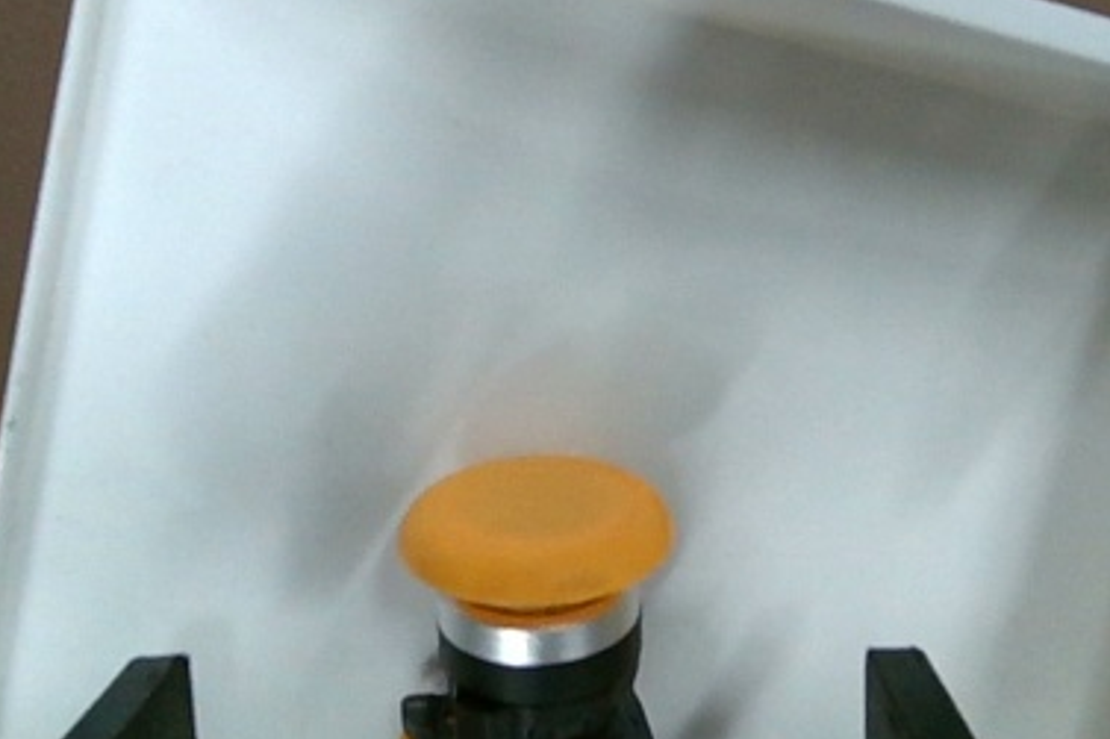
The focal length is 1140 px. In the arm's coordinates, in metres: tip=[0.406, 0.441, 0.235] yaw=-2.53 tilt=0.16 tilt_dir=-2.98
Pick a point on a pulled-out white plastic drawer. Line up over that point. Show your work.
Pulled-out white plastic drawer: at (69, 428)
Spot straight below the gripper: (529, 669)
Offset right in the picture ≈ -0.064 m
Offset up in the picture ≈ 0.035 m
Picture right, in the arm's axes = (cos(yaw), sin(yaw)) = (cos(-2.53), sin(-2.53)) = (-0.819, -0.574)
Picture up, in the arm's axes = (-sin(yaw), cos(yaw)) = (0.574, -0.819)
Move = offset right × picture right + offset up × picture up = -0.064 × (-0.819, -0.574) + 0.035 × (0.574, -0.819) = (0.073, 0.008) m
Goal = tip + move = (0.406, 0.441) + (0.073, 0.008) = (0.479, 0.449) m
Distance to move = √(0.073² + 0.008²) = 0.073 m
Lined up before the move (within 0.02 m)? 0.073 ≥ 0.02, so no
